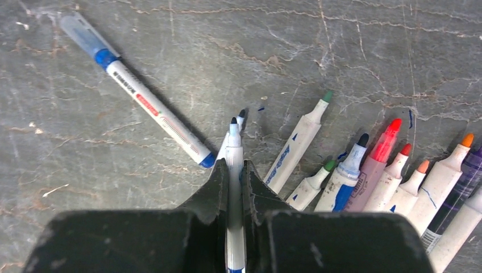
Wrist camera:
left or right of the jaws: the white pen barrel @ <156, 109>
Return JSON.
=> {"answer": "left"}
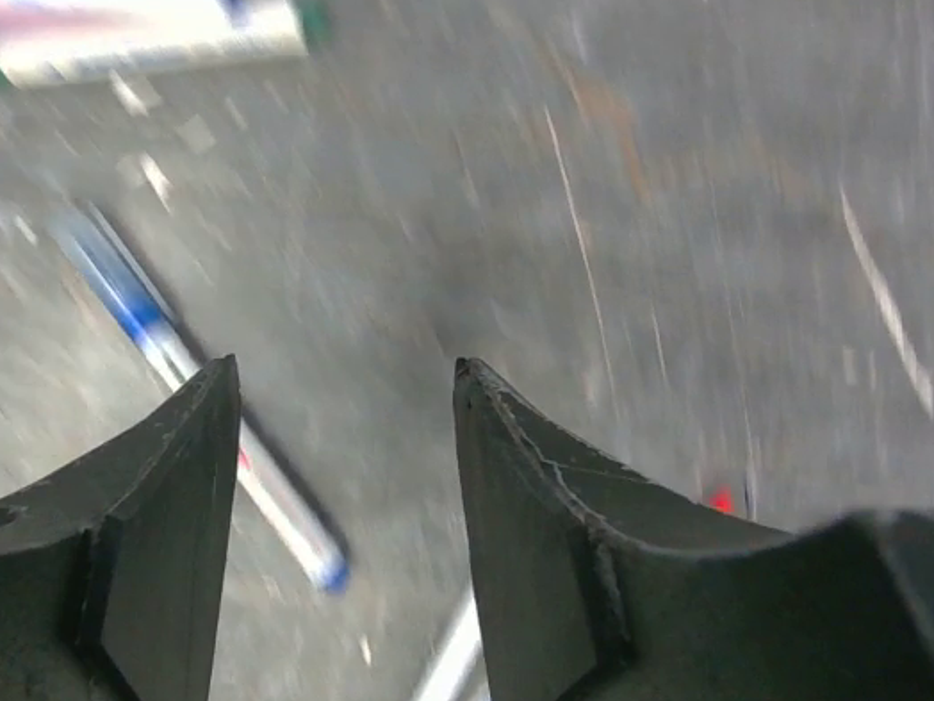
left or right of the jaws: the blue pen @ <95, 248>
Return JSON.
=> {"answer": "left"}
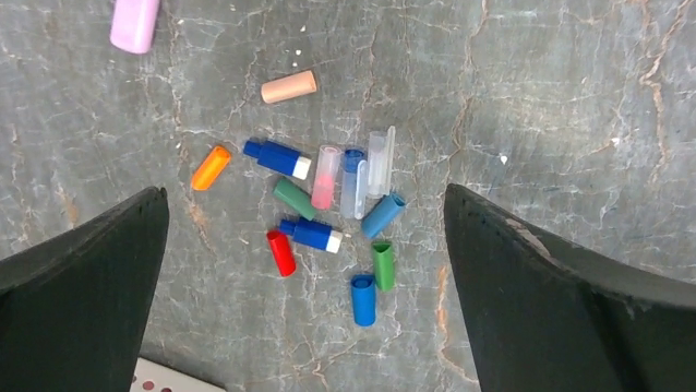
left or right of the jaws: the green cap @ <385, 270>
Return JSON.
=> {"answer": "right"}
